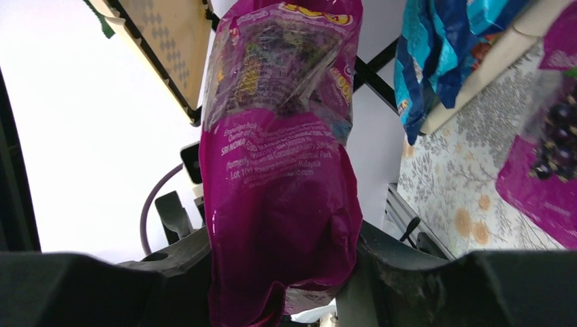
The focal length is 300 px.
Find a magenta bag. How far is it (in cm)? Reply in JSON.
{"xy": [285, 217], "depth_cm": 8.5}
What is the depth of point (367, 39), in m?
0.593
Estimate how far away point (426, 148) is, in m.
0.524
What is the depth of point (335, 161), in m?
0.091
